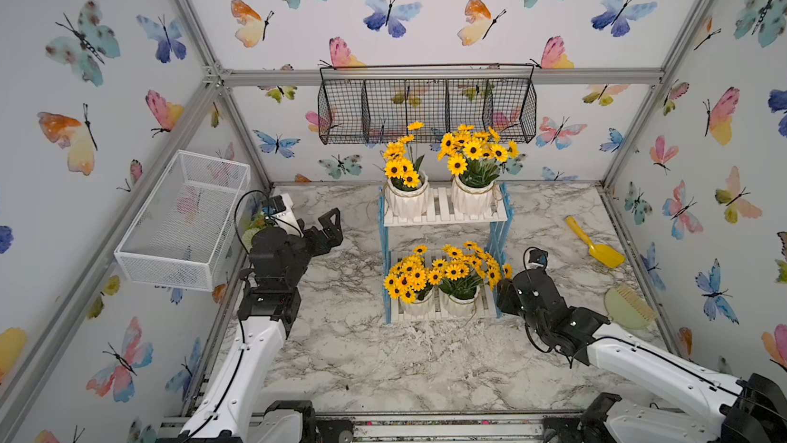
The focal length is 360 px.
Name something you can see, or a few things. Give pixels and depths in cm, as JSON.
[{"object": "blue white two-tier shelf", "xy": [441, 262], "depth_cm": 82.6}, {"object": "yellow plastic scoop", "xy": [602, 251], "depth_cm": 105.8}]
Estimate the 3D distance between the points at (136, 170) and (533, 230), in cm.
101.3
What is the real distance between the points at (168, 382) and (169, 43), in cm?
76.3
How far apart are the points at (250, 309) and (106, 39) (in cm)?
57.2
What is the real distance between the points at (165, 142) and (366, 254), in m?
0.552
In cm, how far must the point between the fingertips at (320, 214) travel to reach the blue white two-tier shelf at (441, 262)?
29.3
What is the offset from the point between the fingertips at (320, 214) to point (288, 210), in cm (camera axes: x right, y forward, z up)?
-3.0, -10.6, 0.8
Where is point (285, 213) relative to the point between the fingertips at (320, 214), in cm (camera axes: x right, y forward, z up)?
-3.7, -10.6, 0.1
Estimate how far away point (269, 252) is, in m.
0.562
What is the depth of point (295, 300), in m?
0.597
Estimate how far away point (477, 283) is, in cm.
86.9
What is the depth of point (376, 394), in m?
0.815
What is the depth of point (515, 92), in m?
0.966
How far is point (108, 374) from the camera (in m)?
0.653
